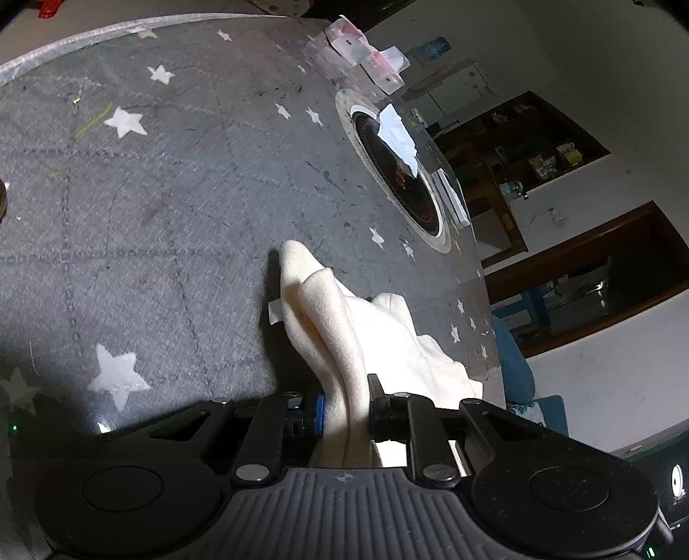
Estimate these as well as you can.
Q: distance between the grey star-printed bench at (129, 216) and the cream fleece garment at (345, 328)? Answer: 11.1cm.
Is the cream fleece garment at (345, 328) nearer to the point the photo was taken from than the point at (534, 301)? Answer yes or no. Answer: Yes.
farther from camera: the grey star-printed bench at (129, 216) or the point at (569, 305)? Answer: The point at (569, 305).
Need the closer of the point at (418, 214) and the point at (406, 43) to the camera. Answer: The point at (418, 214).
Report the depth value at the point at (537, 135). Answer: 312.5cm.
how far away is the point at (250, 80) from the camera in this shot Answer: 23.5cm.
